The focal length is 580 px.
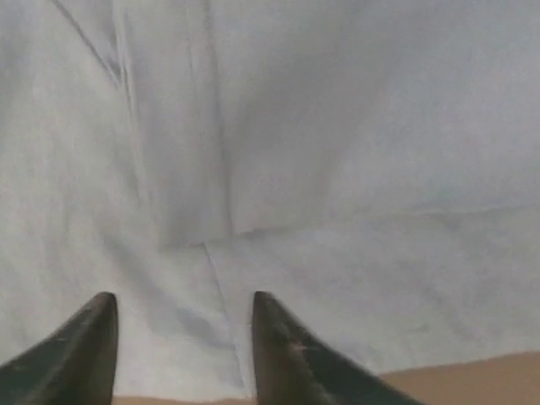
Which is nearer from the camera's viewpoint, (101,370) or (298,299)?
(101,370)

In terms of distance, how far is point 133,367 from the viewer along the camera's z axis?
0.208m

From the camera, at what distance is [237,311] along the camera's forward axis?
0.203 meters

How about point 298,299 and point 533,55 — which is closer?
point 533,55

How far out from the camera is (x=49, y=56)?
0.536 feet

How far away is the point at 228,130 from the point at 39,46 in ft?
0.199

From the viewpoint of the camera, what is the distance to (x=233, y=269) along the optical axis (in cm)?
19.6

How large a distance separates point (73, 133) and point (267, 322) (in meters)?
0.093

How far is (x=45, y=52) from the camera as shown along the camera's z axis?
0.163 m

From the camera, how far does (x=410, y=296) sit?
0.206 meters

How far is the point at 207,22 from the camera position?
0.544 ft

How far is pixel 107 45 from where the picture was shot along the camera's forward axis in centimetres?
16.4

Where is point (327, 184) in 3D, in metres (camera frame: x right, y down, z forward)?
(0.018, -0.006, 0.188)

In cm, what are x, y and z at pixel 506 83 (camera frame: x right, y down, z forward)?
(6.9, -3.5, 18.1)

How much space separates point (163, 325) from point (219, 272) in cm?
2.9

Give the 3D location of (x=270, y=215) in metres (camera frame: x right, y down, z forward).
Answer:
(0.000, 0.004, 0.191)

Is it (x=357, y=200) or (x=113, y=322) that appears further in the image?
(x=357, y=200)

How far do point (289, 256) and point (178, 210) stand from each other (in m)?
0.041

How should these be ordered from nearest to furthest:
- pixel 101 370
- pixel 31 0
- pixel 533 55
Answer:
pixel 101 370 < pixel 31 0 < pixel 533 55

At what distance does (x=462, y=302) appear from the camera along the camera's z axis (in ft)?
0.687

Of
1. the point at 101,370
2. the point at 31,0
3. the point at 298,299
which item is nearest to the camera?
the point at 101,370

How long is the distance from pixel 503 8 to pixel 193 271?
12.2 centimetres

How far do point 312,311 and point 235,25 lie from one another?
99 millimetres
